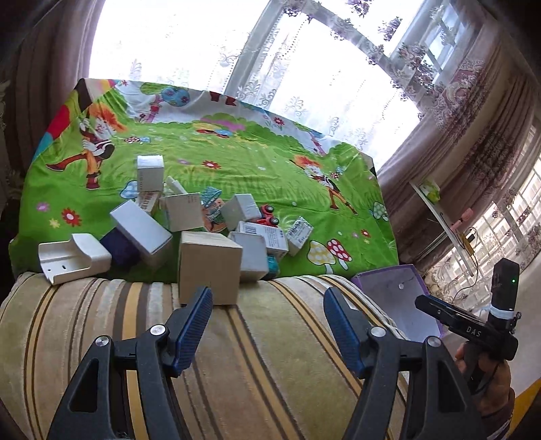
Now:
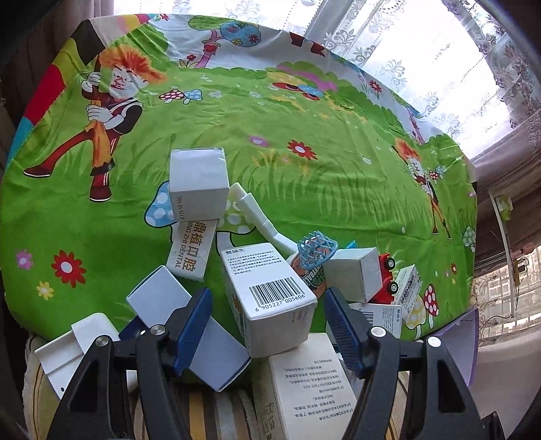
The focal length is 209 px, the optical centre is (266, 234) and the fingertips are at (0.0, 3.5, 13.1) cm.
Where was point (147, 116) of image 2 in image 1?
[118, 150]
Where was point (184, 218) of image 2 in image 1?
[142, 189]
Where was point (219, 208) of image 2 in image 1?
[161, 185]
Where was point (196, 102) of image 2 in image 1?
[147, 143]
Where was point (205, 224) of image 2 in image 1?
[152, 192]
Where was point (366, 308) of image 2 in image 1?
[248, 224]
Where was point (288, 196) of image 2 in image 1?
[201, 186]
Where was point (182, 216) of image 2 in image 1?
[141, 187]
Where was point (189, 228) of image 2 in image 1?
[144, 194]
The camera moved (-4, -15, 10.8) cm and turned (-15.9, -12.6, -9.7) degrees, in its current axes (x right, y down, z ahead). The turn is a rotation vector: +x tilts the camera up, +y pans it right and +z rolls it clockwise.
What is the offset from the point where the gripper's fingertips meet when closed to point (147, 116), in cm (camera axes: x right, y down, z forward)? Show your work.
Match in image 1: (118, 150)
Lens distortion: too large to triangulate
Depth by eye ≈ 20.0 cm
Right of the camera ≈ -14.9 cm
Down from the camera ≈ -14.7 cm
From the fingertips = (right, down, depth) − fingertips = (-14.9, -14.7, 20.0) − (0.0, 3.5, 13.1) = (-14.9, -18.2, 6.9) cm
Would the fingertips close on that exact spot? no
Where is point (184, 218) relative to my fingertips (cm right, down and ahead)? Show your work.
Match in image 1: (142, 189)
Lens distortion: too large to triangulate
Depth by eye ≈ 15.2 cm
Right of the camera ≈ -6.3 cm
Down from the camera ≈ -1.2 cm
From the fingertips = (right, down, depth) − fingertips = (-6.3, -1.2, 15.2) − (0.0, 3.5, 13.1) = (-6.3, -4.7, 2.1) cm
Would the fingertips close on that exact spot? no
